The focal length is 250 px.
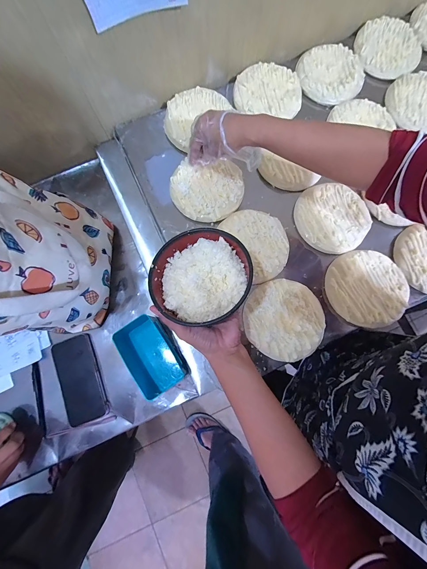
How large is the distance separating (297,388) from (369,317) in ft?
1.236

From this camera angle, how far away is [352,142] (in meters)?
0.313

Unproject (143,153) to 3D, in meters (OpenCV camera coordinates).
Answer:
(-0.155, -0.289, 0.551)

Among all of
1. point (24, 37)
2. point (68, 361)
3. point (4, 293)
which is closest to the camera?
point (4, 293)

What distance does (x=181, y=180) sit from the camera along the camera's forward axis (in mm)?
495

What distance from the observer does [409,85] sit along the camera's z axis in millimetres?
541

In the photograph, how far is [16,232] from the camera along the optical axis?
353 mm

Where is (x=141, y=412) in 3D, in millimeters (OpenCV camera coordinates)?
(-143, 254, 494)

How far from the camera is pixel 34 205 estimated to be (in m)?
0.399

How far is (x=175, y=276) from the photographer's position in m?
0.364

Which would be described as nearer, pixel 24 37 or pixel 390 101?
pixel 24 37

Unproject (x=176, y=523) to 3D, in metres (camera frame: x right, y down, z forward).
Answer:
(-0.162, 1.049, 1.090)

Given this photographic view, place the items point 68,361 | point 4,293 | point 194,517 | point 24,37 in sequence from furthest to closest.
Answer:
point 194,517
point 68,361
point 24,37
point 4,293

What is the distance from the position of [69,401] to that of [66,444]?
0.085 meters

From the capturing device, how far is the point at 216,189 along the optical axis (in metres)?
0.491

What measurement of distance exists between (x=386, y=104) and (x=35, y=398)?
3.233 ft

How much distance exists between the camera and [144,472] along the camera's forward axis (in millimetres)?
1130

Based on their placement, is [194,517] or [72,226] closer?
[72,226]

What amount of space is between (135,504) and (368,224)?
1414mm

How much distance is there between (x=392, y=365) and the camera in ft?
0.871

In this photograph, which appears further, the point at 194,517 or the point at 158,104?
the point at 194,517

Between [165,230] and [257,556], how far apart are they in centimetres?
70.7

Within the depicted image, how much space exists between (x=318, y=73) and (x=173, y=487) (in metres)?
1.527
